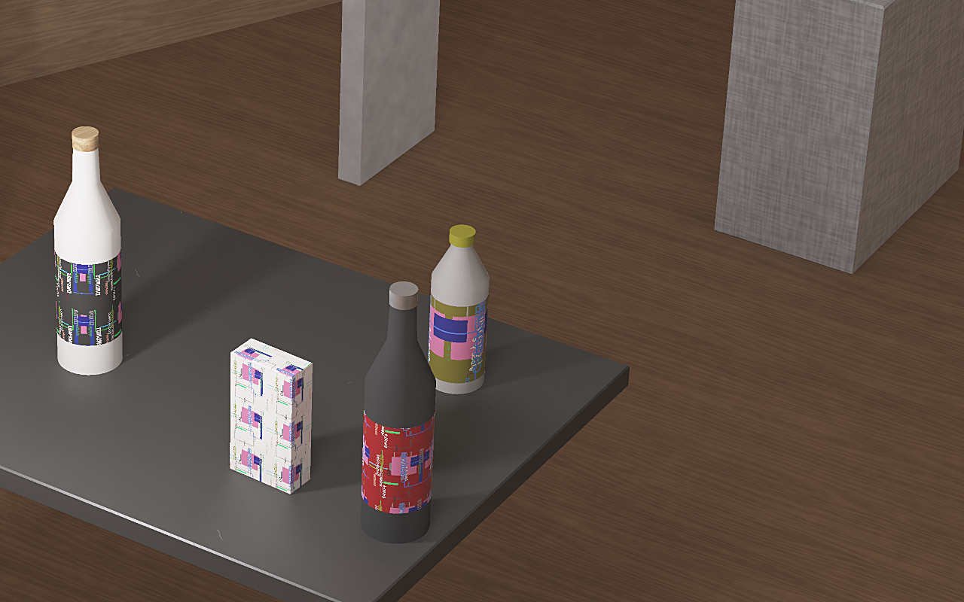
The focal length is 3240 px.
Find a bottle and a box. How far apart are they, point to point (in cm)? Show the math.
Bottle: at (398, 429), depth ≈ 344.2 cm
Box: at (270, 415), depth ≈ 355.4 cm
Gap in the image plane ≈ 14.4 cm
Depth gap = 355.4 - 344.2 = 11.2 cm
Total distance = sqrt(gap in the image plane^2 + depth gap^2) = sqrt(14.4^2 + 11.2^2) = 18.2 cm
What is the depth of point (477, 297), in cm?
372.0
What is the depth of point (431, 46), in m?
5.823
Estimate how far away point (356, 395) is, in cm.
376.9
